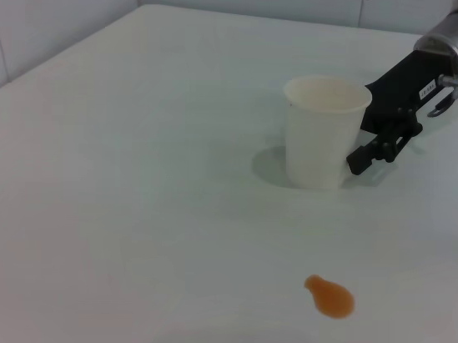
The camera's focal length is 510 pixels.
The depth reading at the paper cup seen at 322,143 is 408 millimetres.
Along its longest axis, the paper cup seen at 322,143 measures 98 millimetres.
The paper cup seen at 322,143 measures 59 millimetres across.
